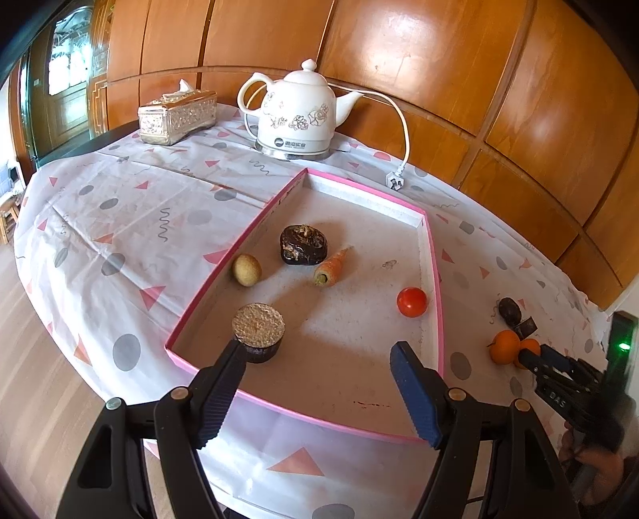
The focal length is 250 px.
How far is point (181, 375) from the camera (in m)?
0.144
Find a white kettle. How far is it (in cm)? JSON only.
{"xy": [300, 112], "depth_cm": 34.2}
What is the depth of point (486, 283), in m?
0.307
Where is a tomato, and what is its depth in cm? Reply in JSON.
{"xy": [411, 300], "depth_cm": 20.7}
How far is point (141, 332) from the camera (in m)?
0.154
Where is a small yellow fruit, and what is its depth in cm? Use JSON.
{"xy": [247, 271], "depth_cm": 19.0}
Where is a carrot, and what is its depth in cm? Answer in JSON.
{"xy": [327, 272], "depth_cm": 20.7}
